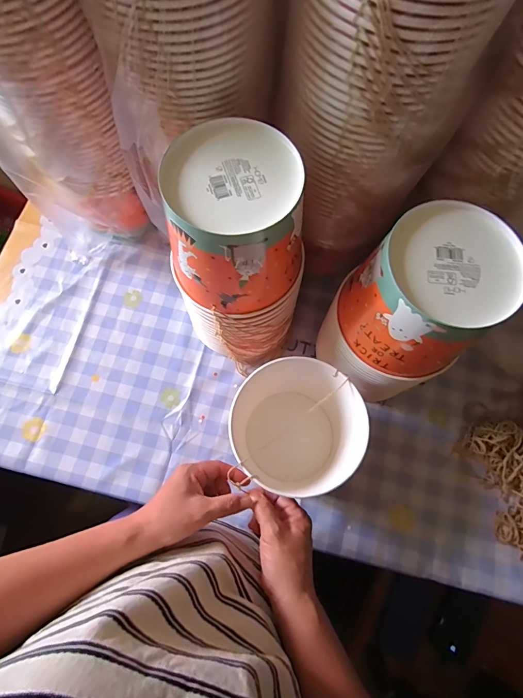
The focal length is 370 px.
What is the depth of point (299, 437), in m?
0.437
